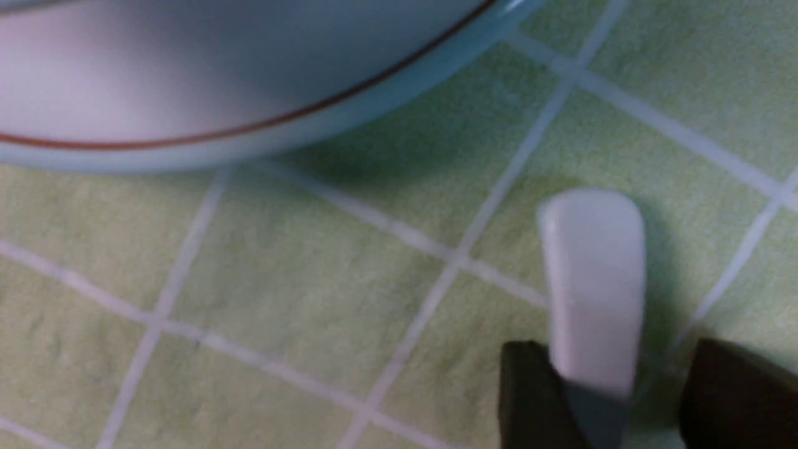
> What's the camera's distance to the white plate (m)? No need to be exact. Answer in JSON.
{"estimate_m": 0.09}
